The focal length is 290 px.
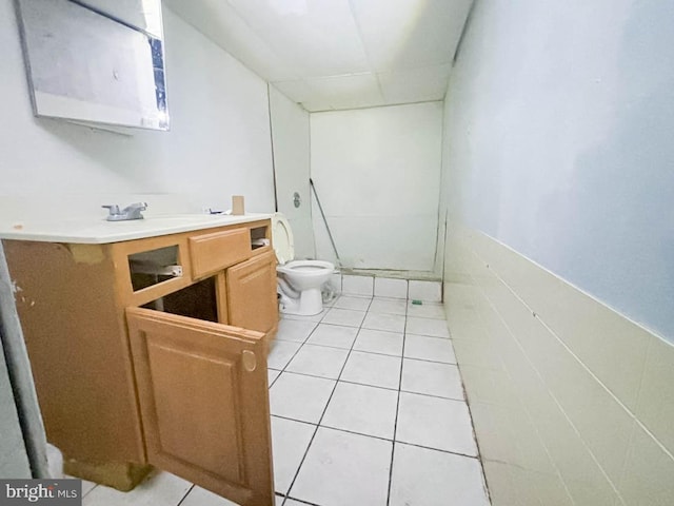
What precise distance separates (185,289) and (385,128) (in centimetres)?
238

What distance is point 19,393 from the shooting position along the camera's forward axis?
0.27 meters

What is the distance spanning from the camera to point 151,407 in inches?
32.5

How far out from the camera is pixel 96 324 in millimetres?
802

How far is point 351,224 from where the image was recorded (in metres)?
3.12

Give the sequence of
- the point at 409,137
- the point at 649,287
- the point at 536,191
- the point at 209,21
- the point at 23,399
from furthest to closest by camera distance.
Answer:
the point at 409,137 → the point at 209,21 → the point at 536,191 → the point at 649,287 → the point at 23,399

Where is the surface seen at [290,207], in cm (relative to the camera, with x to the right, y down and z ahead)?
(-44, -43, 272)

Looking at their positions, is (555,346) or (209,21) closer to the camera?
(555,346)

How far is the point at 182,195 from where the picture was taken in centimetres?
158

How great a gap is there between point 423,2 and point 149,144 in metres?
1.48

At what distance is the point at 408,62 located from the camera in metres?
2.00

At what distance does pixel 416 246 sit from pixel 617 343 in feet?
8.79

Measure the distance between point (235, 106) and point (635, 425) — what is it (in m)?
2.26

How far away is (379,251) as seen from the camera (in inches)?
122

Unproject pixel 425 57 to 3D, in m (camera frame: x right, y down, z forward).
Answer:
(0.59, -1.29, 1.93)

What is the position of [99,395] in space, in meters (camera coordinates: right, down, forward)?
(-0.69, 0.42, 0.85)

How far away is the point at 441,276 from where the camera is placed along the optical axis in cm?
258

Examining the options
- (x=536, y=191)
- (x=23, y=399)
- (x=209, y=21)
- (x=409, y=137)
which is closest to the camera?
(x=23, y=399)

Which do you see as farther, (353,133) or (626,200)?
(353,133)

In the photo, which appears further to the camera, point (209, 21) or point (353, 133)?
point (353, 133)

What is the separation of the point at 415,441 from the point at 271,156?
2158 millimetres

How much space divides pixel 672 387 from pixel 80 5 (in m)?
1.73

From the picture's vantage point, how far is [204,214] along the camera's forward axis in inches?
62.5
